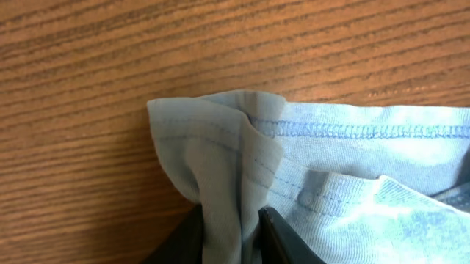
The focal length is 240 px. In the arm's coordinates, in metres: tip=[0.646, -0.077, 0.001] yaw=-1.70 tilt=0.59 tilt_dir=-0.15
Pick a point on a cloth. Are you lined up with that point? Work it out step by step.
Cloth: at (348, 165)
Where the gripper would land: (233, 216)
Error right in the picture ≈ 0.048 m
Error up in the picture ≈ 0.021 m
Picture right, in the arm's axes = (cos(yaw), sin(yaw)) = (cos(-1.70), sin(-1.70)) = (-0.129, -0.992)
Picture up, in the arm's axes = (-sin(yaw), cos(yaw)) = (0.992, -0.129)
Move = error right * picture right + error up * picture up = 0.048 * (-0.129, -0.992) + 0.021 * (0.992, -0.129) = (0.015, -0.050) m
New position = tip + move = (0.646, -0.077) + (0.015, -0.050) = (0.661, -0.127) m
Distance to move = sqrt(0.015^2 + (-0.050)^2) = 0.052 m
Lined up (within 0.02 m)? 0.052 >= 0.02, so no
